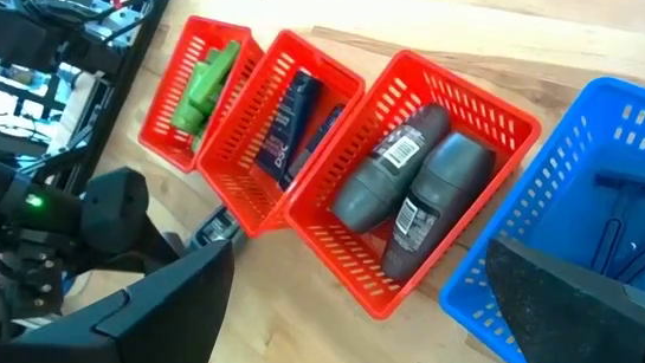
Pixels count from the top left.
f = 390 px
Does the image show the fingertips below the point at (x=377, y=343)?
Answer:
nope
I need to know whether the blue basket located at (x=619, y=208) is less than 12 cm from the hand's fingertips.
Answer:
nope
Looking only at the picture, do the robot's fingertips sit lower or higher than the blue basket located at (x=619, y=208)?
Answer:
lower
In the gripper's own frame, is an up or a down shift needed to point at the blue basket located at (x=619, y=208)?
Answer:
down
